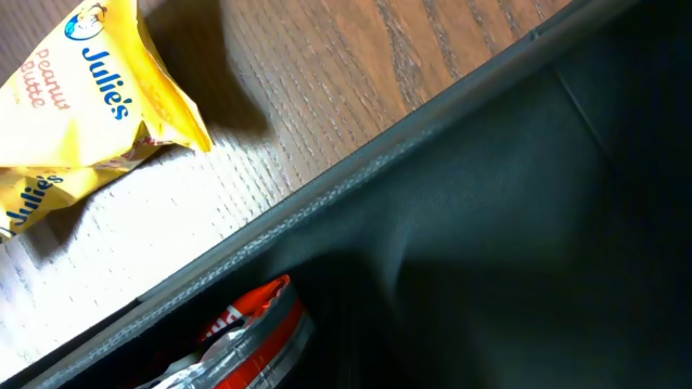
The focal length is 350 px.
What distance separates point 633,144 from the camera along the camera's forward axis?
0.427 ft

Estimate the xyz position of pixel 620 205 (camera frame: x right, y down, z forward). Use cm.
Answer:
(10.4, 0.4, 13.3)

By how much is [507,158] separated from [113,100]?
13.4cm

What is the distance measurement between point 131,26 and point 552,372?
0.19 metres

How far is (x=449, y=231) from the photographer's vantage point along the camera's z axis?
0.14m

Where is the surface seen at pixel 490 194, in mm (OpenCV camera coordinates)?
(55, 0, 134)

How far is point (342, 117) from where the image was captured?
0.13 metres

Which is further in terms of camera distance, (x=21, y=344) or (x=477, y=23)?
(x=21, y=344)

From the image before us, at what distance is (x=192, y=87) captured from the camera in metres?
0.13

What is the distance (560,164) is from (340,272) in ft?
0.30

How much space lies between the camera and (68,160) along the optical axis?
103 millimetres

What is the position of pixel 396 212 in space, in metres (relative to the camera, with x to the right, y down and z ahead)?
(0.019, 0.007, 0.135)

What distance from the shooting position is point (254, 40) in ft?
0.42

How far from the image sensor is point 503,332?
139mm

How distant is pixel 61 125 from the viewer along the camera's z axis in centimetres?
10.2

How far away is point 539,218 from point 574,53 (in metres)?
0.06

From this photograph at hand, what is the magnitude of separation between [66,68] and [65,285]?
9.1 cm

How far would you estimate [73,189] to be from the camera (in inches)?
4.93

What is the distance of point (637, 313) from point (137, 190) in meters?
0.20
